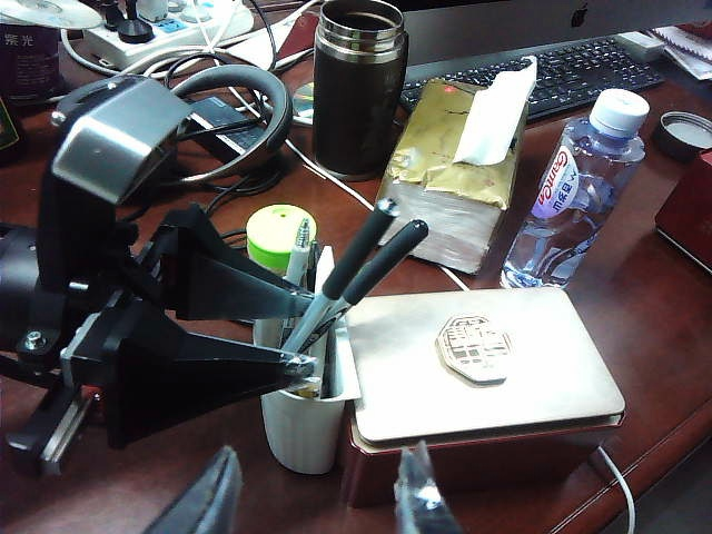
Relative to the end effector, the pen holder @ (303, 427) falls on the left.
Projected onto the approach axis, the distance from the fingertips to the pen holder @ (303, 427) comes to 0.125 m.
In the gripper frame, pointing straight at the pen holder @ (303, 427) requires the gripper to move down.
